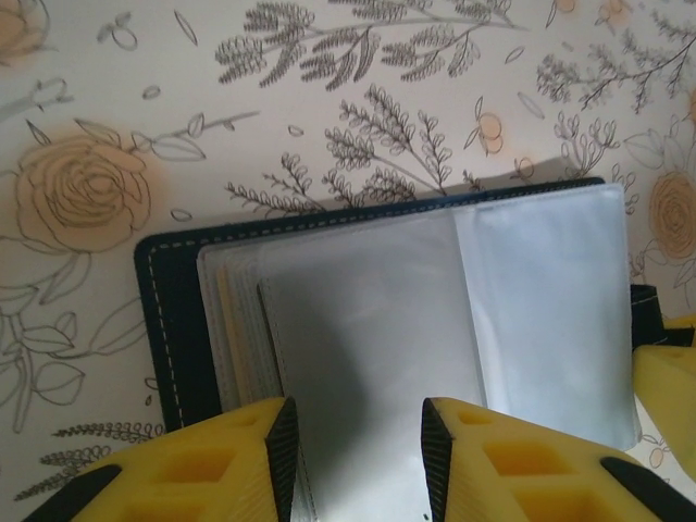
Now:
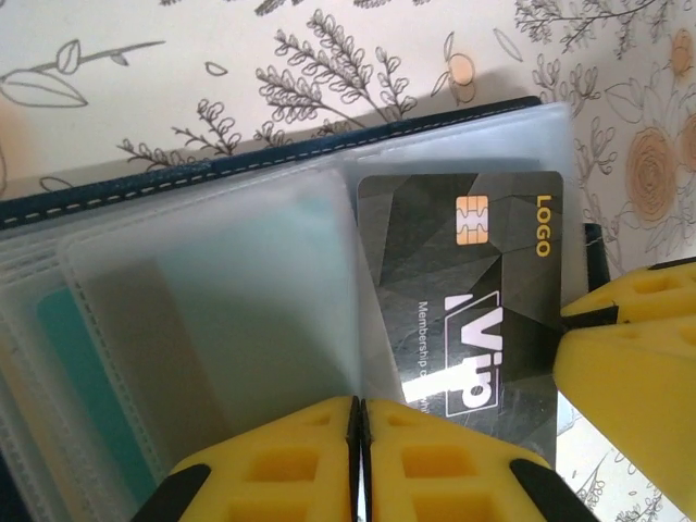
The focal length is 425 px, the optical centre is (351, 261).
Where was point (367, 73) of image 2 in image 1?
[410, 131]
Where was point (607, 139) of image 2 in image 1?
[628, 183]
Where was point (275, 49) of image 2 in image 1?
[340, 115]
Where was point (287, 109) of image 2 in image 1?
[347, 159]
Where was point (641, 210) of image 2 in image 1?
[667, 248]
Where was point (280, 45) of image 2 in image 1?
[343, 111]
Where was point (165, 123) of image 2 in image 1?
[258, 170]
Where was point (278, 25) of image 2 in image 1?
[342, 97]
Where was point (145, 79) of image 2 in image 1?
[245, 139]
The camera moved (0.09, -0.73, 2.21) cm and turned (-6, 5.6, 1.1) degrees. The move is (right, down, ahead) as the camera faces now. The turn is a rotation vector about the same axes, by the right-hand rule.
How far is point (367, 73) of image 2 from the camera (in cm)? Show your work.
Match in image 1: (410, 131)
Lens distortion: small
With the camera's turn undone = (410, 131) rotated by (6, -5.6, -1.1) degrees = (367, 81)
Shift in y = 81 - 73 = 8 px, too small to triangulate
Depth by eye ≈ 10.4 cm
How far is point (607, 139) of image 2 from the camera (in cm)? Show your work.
Match in image 1: (628, 183)
Lens distortion: small
With the camera's turn undone = (628, 183) rotated by (6, -5.6, -1.1) degrees = (576, 137)
Shift in x = 576 - 607 = -31 px
Pixels from centre = 576 - 351 = 225 px
Depth = (focal length · move right - pixels from centre · move ahead) / shift = (425 · 0.09 - 225 · 2.21) / (-31) = (38.25 - 497.25) / (-31) = -459 / (-31) = 14.8 cm
